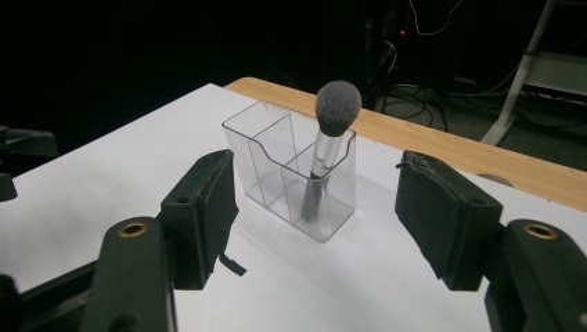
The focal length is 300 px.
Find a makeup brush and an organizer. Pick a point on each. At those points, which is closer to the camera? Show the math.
Makeup brush: at (339, 101), depth ≈ 19.9 cm
Organizer: at (270, 132), depth ≈ 30.5 cm
Compare the depths: 19.9 < 30.5
Answer: makeup brush
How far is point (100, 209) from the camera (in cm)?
38.0
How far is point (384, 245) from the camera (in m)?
0.291
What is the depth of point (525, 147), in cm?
136.1
